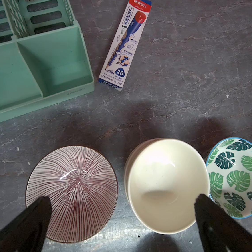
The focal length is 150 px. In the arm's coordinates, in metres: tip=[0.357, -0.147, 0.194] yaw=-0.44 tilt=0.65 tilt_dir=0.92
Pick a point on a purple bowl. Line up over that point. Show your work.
Purple bowl: pixel (72, 192)
Going straight down, the gripper lands at: (109, 171)
Gap right in the image: about -0.054 m
Gap up in the image: about -0.035 m
Image right, in the arm's axes = (cos(yaw), sin(yaw)) = (cos(-0.44), sin(-0.44)) = (0.905, -0.426)
Image up, in the arm's axes = (-sin(yaw), cos(yaw)) = (0.426, 0.905)
Move = gap right * image right + gap up * image up = -0.054 * (0.905, -0.426) + (-0.035) * (0.426, 0.905) = (-0.064, -0.009) m
Goal = tip + move = (0.357, -0.147) + (-0.064, -0.009) = (0.293, -0.156) m
Distance to move = sqrt((-0.064)^2 + (-0.009)^2) = 0.065 m
Lined up to begin with (within 0.02 m)? 0.065 >= 0.02, so no
